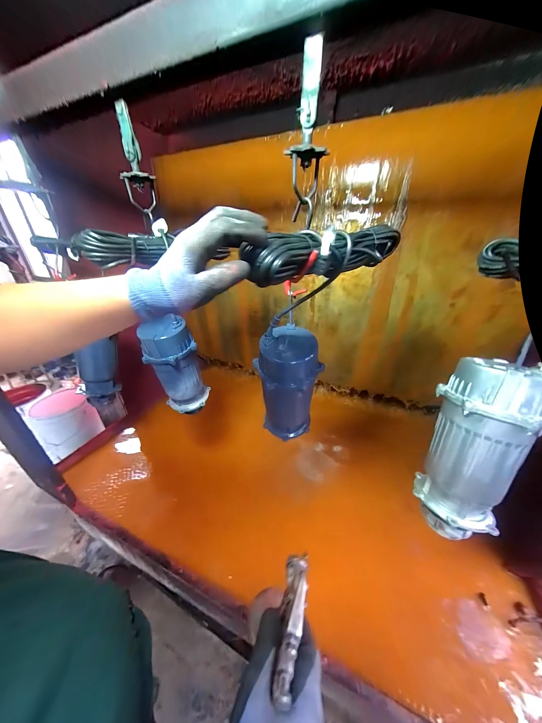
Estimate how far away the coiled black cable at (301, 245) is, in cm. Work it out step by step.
Opposite edges: (240, 257), (401, 236)
Real size ≈ 26.2 cm
Apparent size = √((401 − 240)² + (257 − 236)²) = 162 px
Focal length ≈ 230 px
Depth = focal length × real size ÷ apparent size = 230 × 26.2 ÷ 162 = 37.2 cm
